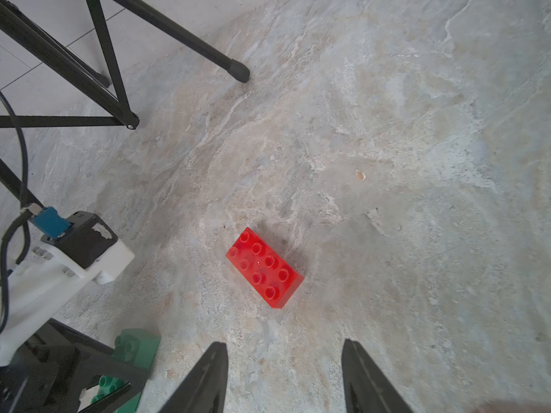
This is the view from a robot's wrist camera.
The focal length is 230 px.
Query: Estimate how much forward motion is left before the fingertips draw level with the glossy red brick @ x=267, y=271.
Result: 8.9 cm from the fingertips.
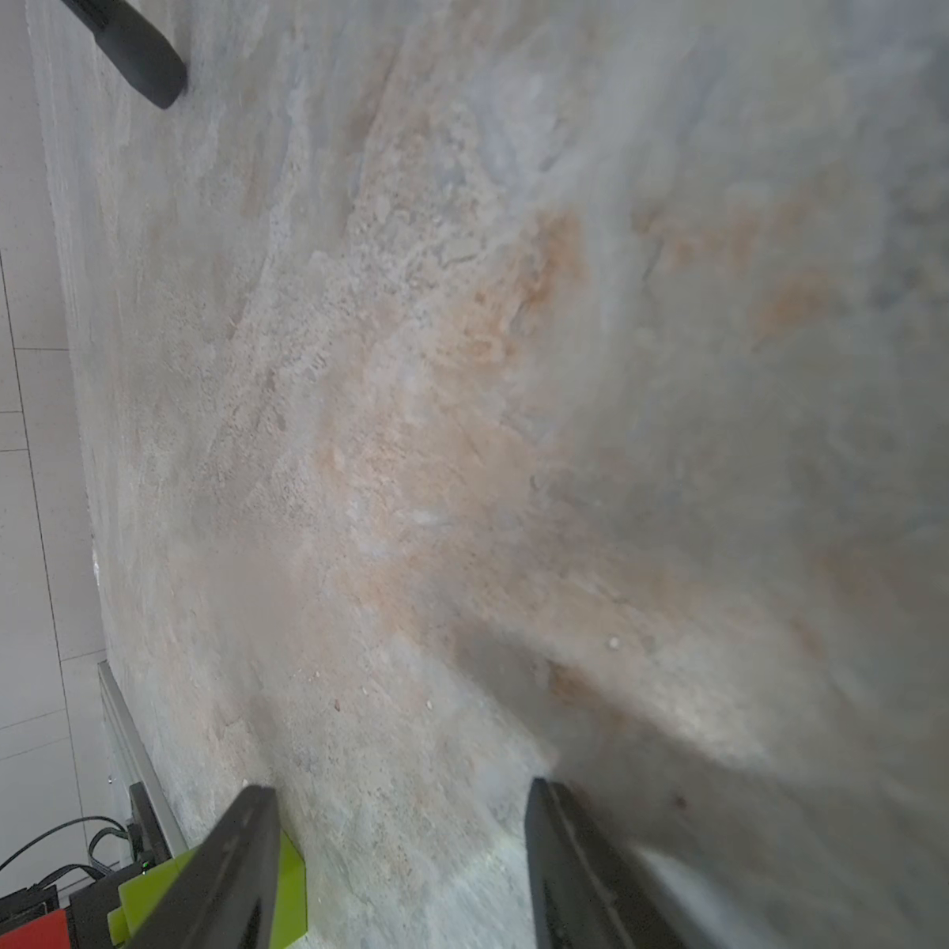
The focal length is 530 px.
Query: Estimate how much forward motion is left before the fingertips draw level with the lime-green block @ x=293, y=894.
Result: 5.4 cm from the fingertips.
